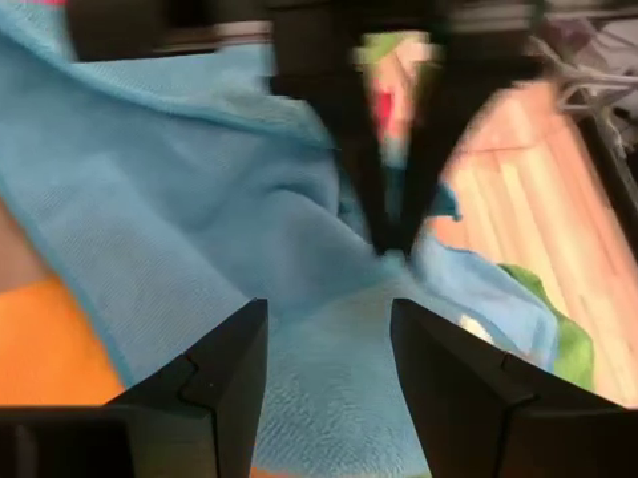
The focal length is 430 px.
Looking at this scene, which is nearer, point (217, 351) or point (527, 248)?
point (217, 351)

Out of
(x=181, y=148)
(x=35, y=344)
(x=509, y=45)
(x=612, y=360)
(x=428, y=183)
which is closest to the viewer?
(x=509, y=45)

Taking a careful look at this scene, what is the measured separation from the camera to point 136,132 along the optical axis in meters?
0.206

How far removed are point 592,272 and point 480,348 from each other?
38.3cm

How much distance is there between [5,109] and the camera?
199mm

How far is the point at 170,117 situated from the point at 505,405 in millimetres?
198

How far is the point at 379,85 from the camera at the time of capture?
37.5cm

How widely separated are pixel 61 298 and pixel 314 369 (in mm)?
110

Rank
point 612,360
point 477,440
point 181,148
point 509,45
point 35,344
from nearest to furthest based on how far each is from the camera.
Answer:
point 477,440 < point 509,45 < point 35,344 < point 181,148 < point 612,360

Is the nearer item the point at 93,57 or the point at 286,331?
the point at 93,57

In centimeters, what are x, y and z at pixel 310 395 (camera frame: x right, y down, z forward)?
(-0.3, 5.6, 15.4)

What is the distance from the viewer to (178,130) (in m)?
0.208

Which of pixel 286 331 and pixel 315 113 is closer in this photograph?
pixel 315 113

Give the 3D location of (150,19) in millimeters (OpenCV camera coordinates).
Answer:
(-45, -59, 112)

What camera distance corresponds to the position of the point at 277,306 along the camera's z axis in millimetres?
176

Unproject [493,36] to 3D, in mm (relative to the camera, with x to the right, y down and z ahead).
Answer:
(44, -51, 111)

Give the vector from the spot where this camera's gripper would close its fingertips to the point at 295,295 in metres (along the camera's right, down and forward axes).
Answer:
(-0.015, 0.004, 0.071)

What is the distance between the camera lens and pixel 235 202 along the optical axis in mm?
209

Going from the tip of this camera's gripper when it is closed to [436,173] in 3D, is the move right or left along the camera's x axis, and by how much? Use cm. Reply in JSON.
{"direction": "right", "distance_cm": 3.1}

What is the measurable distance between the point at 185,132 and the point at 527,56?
0.153 metres

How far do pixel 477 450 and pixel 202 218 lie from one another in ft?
0.530

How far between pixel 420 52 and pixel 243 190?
0.292m

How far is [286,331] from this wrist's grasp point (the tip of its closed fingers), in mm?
63

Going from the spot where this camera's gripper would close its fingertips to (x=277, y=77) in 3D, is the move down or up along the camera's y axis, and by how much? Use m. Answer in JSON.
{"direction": "up", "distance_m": 0.062}

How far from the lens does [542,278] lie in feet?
1.181

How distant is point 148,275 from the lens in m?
0.173

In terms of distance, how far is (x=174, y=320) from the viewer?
0.551ft
